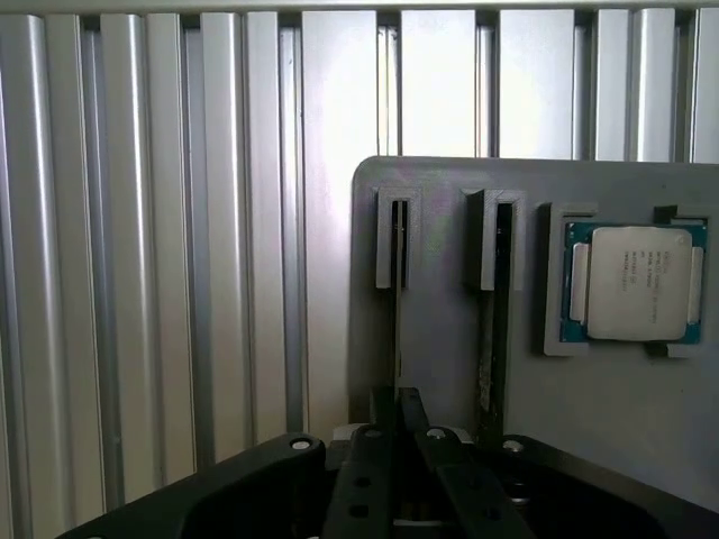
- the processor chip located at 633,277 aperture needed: 51 millimeters
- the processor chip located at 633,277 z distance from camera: 161 millimeters
